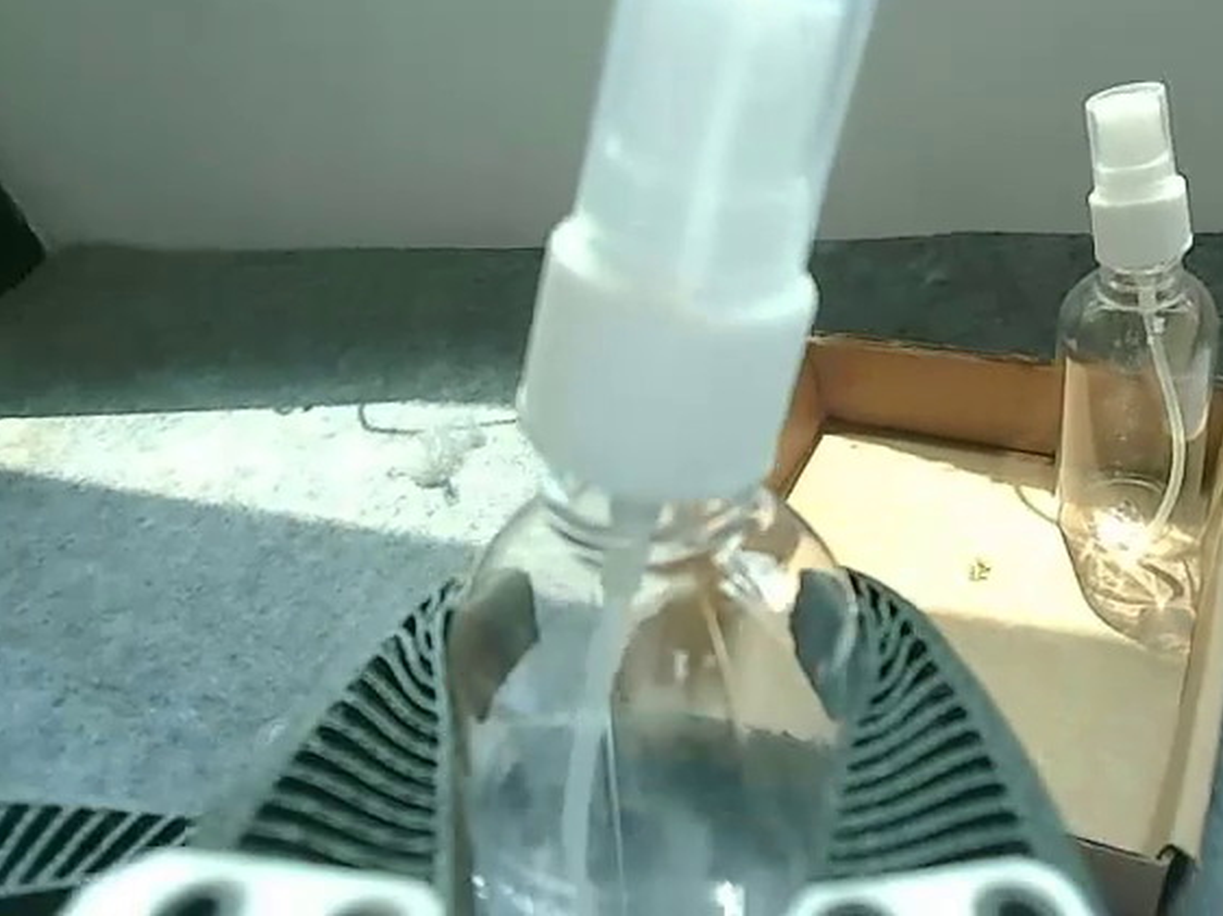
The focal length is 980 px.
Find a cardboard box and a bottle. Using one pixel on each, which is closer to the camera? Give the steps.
Cardboard box: pixel (917, 449), depth: about 36.0 cm
Bottle: pixel (1139, 323), depth: about 25.7 cm
Comparison: 25.7 < 36.0
Answer: bottle
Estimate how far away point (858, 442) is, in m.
0.37
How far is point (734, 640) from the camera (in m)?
0.10
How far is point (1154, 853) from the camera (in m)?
0.21
